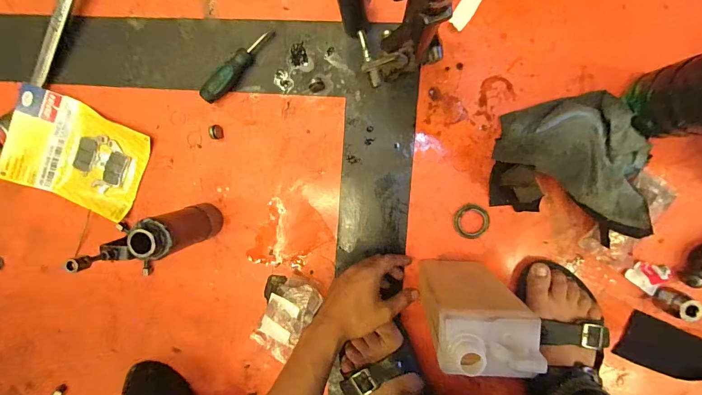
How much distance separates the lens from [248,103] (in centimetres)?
51.6

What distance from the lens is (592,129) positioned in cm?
44.2

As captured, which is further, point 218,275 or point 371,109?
point 218,275

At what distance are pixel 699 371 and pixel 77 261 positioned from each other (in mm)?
907

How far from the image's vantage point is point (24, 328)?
0.623 meters

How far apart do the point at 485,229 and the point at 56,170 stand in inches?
25.78

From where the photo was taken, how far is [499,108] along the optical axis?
1.606ft

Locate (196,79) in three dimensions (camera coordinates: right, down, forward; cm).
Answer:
(-22.7, -17.3, 51.7)

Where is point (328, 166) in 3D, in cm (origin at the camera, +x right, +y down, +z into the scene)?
(-3.3, -4.5, 51.6)

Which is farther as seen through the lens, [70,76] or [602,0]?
[70,76]

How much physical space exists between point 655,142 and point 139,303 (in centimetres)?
81.5

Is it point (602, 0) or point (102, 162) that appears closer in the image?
point (602, 0)

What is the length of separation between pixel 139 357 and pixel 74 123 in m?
0.395

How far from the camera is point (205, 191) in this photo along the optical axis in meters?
0.538

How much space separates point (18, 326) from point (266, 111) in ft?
1.944

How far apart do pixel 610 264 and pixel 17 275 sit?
3.098 ft

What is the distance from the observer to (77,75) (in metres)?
0.523

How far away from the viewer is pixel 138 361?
1.973 ft

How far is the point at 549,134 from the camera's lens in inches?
16.52

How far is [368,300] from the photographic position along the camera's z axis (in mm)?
435

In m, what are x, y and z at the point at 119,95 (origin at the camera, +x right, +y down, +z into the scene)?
(-0.344, -0.151, 0.523)
